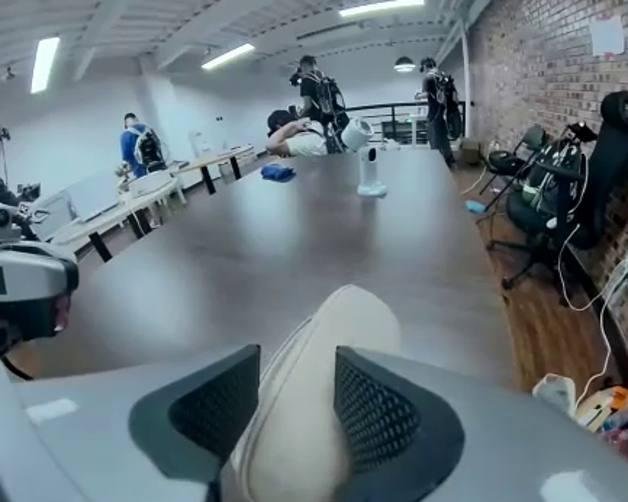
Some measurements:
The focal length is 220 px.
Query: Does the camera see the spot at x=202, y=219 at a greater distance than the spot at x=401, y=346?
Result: Yes
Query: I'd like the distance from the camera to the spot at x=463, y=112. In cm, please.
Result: Roughly 306.5 cm
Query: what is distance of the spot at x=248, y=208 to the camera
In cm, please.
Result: Roughly 56.9 cm
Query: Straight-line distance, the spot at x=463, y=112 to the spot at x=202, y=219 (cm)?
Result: Roughly 452.5 cm
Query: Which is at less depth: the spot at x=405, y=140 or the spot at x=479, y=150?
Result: The spot at x=479, y=150
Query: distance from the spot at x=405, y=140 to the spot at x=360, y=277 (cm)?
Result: Roughly 445.8 cm
